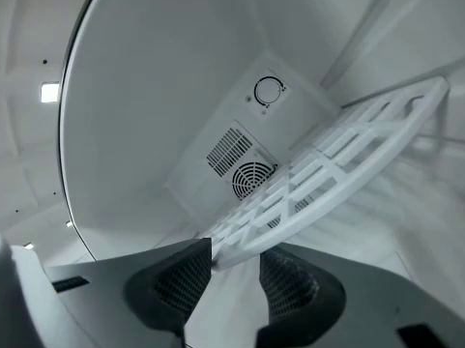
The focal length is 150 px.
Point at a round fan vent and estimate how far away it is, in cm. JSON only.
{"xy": [251, 179], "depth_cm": 23.8}
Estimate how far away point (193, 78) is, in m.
0.151
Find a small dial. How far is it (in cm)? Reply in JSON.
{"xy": [268, 91], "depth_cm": 20.2}
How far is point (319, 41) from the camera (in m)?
0.088
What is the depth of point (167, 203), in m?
0.295
